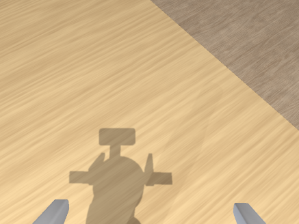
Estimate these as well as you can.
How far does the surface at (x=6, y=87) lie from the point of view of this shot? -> 59.3 cm
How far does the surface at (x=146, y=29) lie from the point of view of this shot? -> 69.3 cm
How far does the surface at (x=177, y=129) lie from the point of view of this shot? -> 55.9 cm
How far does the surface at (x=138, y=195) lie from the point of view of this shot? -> 48.9 cm
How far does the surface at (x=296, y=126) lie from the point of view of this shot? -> 165.8 cm
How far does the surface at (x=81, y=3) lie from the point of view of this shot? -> 73.1 cm
